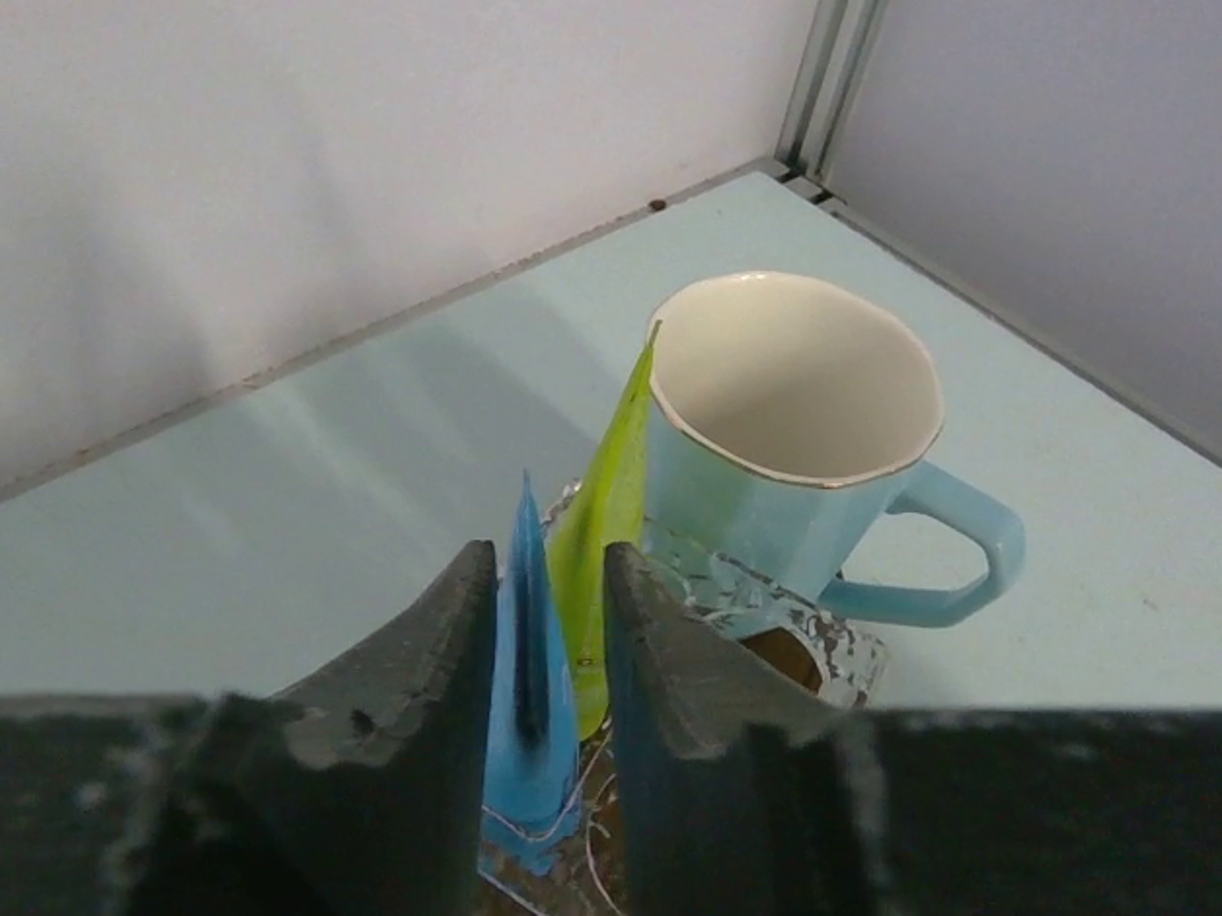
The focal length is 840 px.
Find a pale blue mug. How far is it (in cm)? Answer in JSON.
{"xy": [800, 404], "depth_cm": 26.4}
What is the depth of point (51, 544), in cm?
33.9
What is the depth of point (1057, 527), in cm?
37.5
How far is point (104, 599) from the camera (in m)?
0.325
